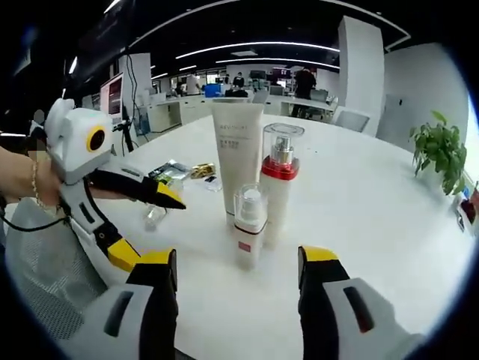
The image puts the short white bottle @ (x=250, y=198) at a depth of 13.7cm.
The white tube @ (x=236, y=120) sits 16.3cm from the camera.
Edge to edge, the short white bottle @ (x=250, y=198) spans 2.9cm.
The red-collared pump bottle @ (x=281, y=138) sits 14.7cm from the camera.
